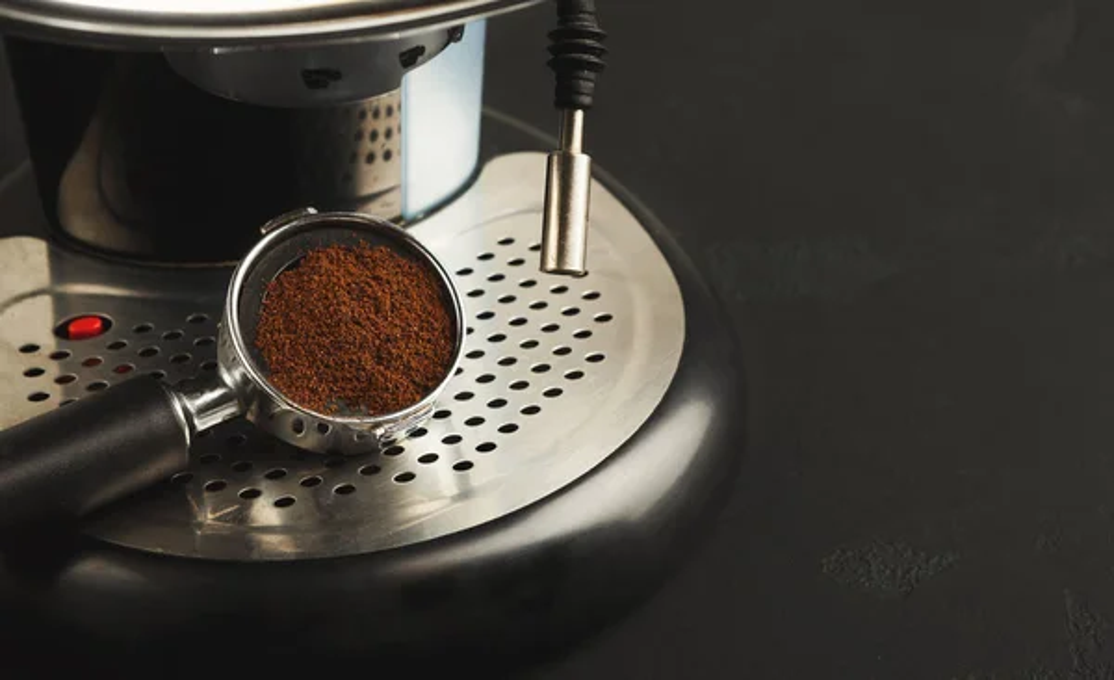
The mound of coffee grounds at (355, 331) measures 5 centimeters across.
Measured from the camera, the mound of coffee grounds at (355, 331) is 65 centimeters away.
